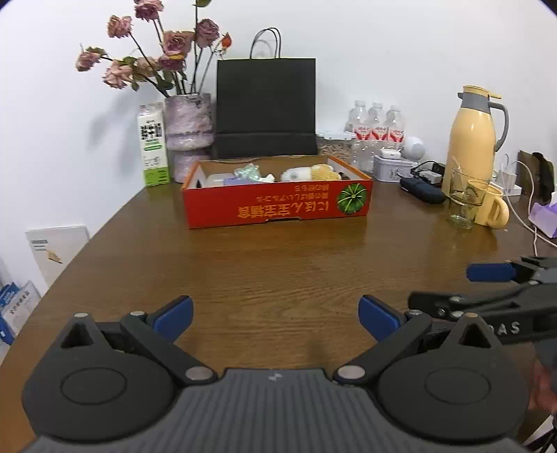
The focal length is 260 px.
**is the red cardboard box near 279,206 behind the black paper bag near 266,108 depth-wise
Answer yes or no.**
no

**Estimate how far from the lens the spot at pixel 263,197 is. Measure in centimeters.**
41.0 cm

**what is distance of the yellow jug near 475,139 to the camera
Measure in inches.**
18.2 in

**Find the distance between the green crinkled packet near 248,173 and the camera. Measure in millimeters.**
555 mm

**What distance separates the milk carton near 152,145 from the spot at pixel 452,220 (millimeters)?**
745 mm

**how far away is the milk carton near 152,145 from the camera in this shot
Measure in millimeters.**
617 mm

